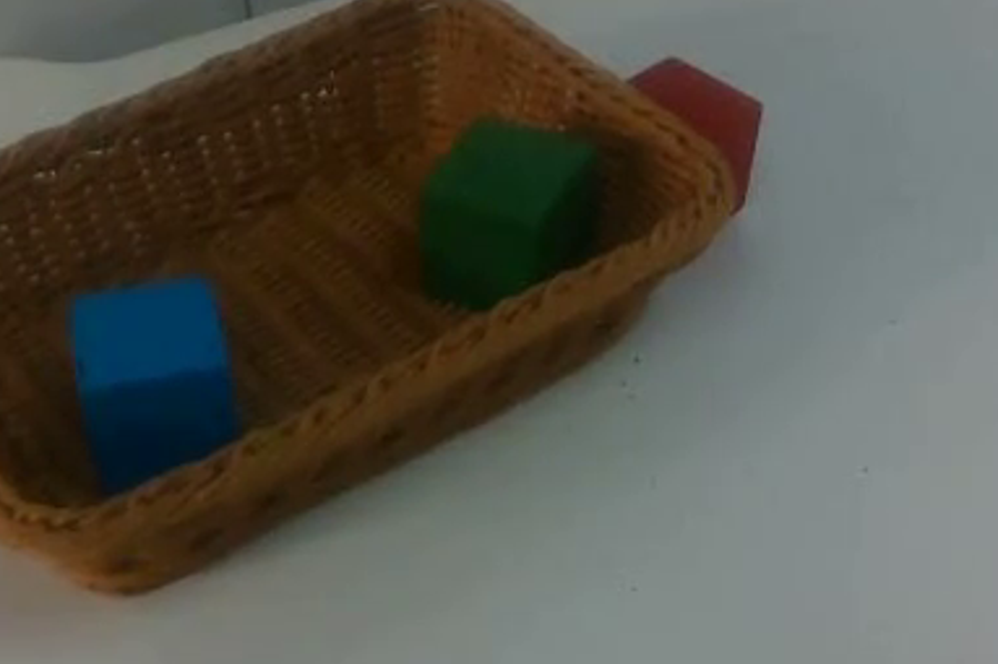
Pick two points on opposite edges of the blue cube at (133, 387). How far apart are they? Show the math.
Actual size: about 4.9 cm
Endpoints: (79, 397), (230, 370)
Size in the image = sqrt((230 - 79)^2 + (397 - 370)^2) = 153 px
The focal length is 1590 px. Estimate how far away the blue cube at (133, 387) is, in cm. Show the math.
Distance from the camera = focal length * actual size / size in the image = 1590 * 4.9 / 153 = 50.9 cm
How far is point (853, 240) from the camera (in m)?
0.64
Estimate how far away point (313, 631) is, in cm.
51.5
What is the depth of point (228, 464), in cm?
48.1
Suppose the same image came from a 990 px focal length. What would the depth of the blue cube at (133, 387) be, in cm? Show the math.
Distance from the camera = focal length * actual size / size in the image = 990 * 4.9 / 153 = 31.7 cm
